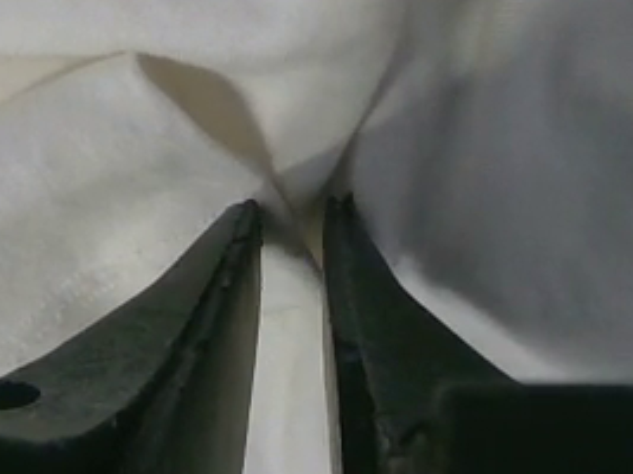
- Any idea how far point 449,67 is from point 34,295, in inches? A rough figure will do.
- Just about 4 in.
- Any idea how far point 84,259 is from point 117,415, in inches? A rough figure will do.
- Just about 4 in.
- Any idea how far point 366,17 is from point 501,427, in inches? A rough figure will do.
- Just about 3 in.
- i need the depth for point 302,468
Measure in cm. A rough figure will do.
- It's 20 cm away.
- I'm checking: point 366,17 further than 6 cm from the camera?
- Yes
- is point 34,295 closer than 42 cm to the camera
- Yes
